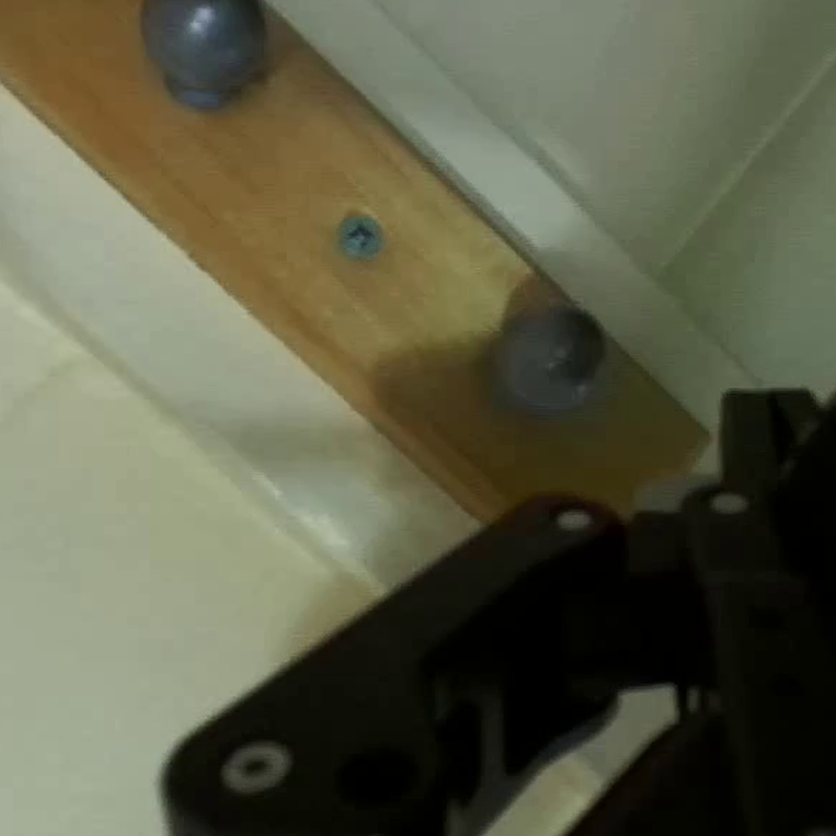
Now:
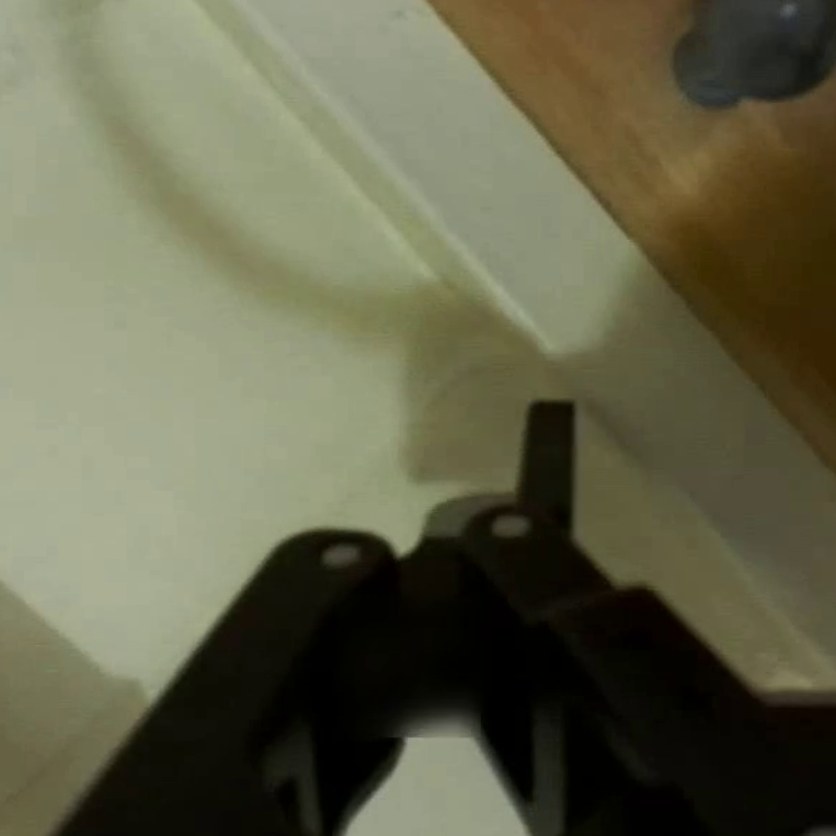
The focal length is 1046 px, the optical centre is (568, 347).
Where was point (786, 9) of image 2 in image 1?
[197, 11]
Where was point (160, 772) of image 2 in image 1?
on the gripper
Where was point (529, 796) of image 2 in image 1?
on the gripper
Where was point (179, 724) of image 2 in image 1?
on the gripper
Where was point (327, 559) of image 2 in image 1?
on the gripper
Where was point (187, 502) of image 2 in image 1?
out of view
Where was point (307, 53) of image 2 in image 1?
out of view
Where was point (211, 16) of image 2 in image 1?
out of view
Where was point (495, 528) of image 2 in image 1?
on the gripper
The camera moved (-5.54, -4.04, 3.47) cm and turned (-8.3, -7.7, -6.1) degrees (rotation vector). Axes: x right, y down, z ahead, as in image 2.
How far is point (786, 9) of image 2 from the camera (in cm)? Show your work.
In image 1: (197, 11)
Lens distortion: small
Corrected for the turn = (197, 11) rotated by (8.3, 7.7, 6.1) degrees = (378, -181)
Parallax in x = 378 - 786 = -408 px
Pixels from centre = 378 - 568 = -190 px
Depth = (focal length * move right - pixels from centre * move ahead) / parallax = (1046 * (-5.54) - (-190) * 3.47) / (-408) = (-5794.84 - (-659.3)) / (-408) = -5135.54 / (-408) = 12.6 cm
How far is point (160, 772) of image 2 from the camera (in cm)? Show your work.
In image 1: it moves with the camera, so can't triangulate
Depth by eye: about 8.4 cm
